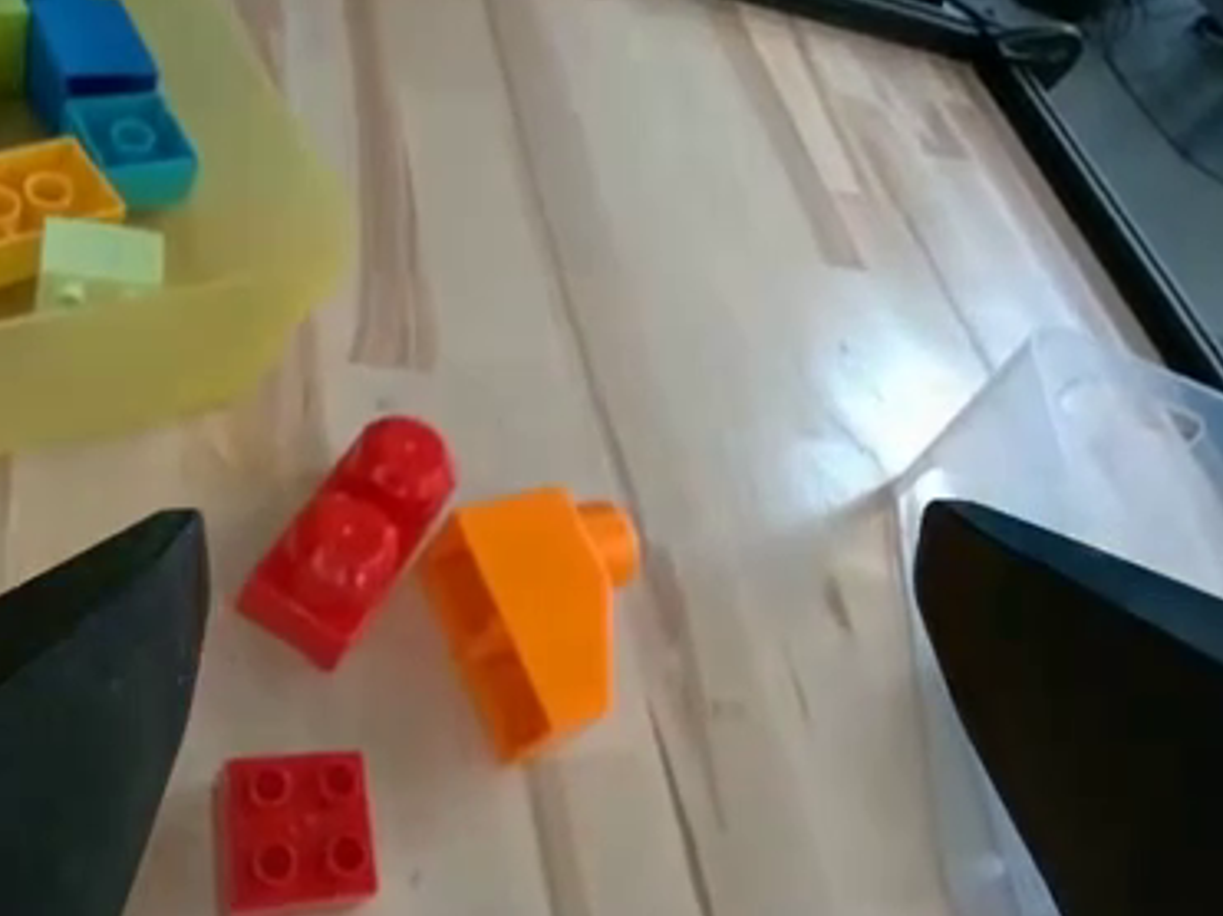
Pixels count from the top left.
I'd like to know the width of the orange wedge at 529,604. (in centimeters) 6.0cm.
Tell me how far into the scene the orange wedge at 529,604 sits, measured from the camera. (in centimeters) 28.1cm.
